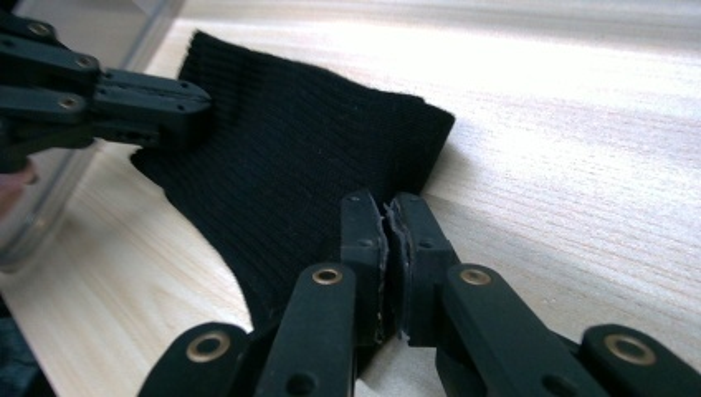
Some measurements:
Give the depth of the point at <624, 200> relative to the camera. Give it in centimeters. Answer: 9.3 centimeters
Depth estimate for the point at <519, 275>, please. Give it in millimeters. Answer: 98 millimeters
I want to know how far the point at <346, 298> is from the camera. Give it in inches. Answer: 2.4 inches
